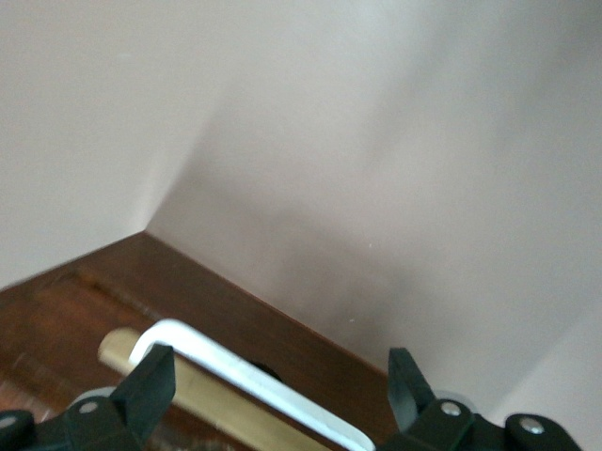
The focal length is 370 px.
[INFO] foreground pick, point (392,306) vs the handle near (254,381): the handle near (254,381)
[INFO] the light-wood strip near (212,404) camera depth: 220 mm
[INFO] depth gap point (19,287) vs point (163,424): 30 mm
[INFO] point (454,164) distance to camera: 321 mm
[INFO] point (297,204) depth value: 351 mm
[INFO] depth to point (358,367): 359 mm
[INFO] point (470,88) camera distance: 304 mm
